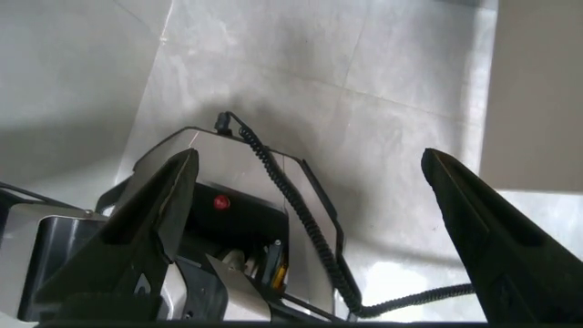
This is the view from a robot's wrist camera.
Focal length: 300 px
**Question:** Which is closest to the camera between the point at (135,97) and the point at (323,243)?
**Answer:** The point at (323,243)

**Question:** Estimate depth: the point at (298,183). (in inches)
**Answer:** 20.8 inches

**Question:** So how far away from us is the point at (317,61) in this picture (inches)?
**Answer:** 31.5 inches

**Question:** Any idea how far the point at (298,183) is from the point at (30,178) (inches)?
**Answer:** 24.3 inches

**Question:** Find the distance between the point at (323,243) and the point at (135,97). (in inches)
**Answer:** 27.7 inches

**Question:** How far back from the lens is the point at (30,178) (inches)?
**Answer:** 26.5 inches

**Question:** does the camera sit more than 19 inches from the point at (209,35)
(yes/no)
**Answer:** Yes

